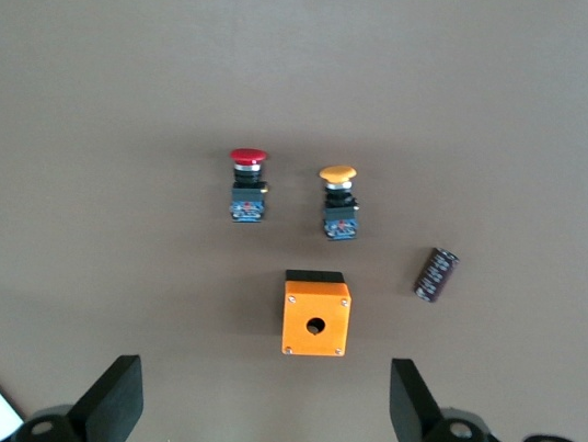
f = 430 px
Which is closer to where the photo was taken from, the point at column 228, row 394 or the point at column 91, row 188?
Measured from the camera, the closer of the point at column 228, row 394 and the point at column 91, row 188 is the point at column 91, row 188.

How much distance separates the camera from the point at column 177, row 90?
As far as I can tell, the point at column 177, row 90 is 45.1 cm from the camera.

please estimate depth for the point at column 52, row 31
The point at column 52, row 31 sits 42.9 cm from the camera.

